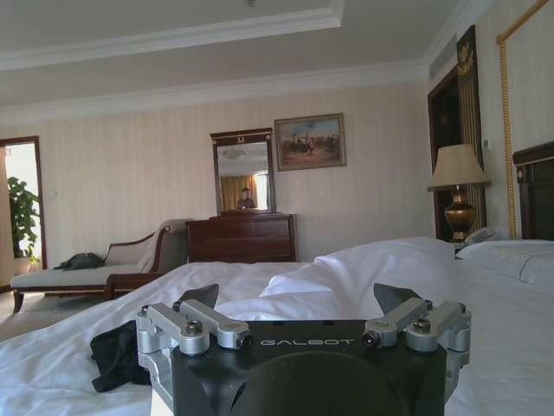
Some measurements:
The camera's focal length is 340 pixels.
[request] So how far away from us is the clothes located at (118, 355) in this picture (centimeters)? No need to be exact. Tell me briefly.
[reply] The clothes located at (118, 355) sits 72 centimeters from the camera.
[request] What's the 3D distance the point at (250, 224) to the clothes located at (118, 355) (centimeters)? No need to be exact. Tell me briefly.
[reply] As the crow flies, the point at (250, 224) to the clothes located at (118, 355) is 285 centimeters.
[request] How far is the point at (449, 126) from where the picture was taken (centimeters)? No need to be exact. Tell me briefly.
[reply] In this image, the depth of the point at (449, 126) is roughly 353 centimeters.
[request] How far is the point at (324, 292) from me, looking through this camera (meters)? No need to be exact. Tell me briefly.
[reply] Seen from the camera, the point at (324, 292) lies at a depth of 0.50 meters.
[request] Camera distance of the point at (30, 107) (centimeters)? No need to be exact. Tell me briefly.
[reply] Measured from the camera, the point at (30, 107) is 436 centimeters away.
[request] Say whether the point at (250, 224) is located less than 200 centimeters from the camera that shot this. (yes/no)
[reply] No.
